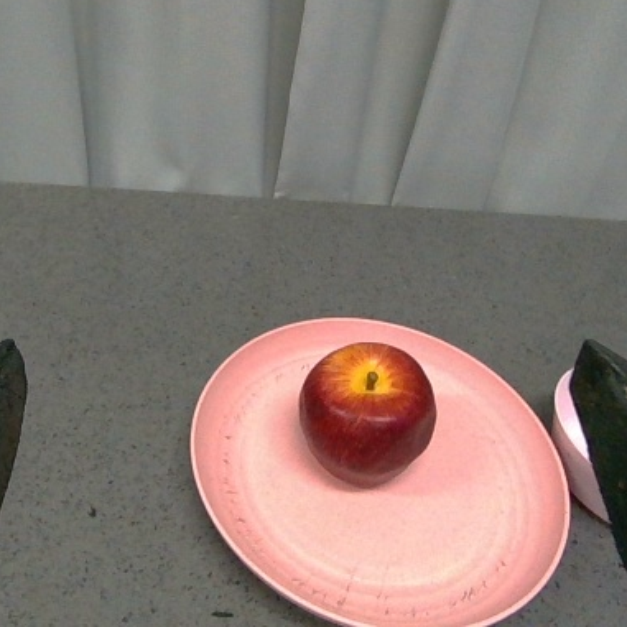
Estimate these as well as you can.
**Give me the in-plane correction for aiming the gripper at the apple @ (x=366, y=400). I need it in inches. Use a full sentence.**
Relative to where the gripper currently aims, the apple @ (x=366, y=400) lies 2.6 inches to the right and 7.8 inches down.

**Compute the distance from the fingertips to the plate @ (x=450, y=545). I need it in inches. Use a full sentence.**
The gap between the jaw tips and the plate @ (x=450, y=545) is about 13.1 inches.

**how much further forward from the fingertips to the apple @ (x=366, y=400)
I need it in inches. Use a full sentence.**
The gripper's remaining advance to be level with the apple @ (x=366, y=400) is 7.8 inches.

